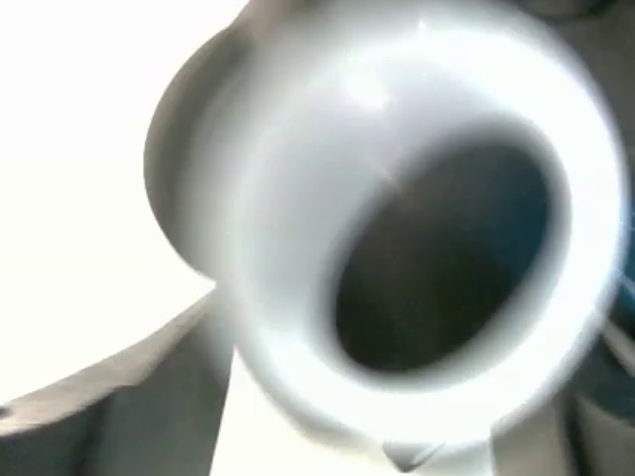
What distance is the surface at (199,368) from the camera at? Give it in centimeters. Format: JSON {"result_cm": 12.1}
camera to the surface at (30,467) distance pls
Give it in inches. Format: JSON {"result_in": 2.6}
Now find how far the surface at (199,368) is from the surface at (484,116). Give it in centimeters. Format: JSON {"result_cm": 7.5}
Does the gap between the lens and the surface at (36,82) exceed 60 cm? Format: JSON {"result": false}
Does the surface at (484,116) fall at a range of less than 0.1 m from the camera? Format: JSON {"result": true}
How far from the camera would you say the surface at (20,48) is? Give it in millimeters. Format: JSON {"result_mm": 413}
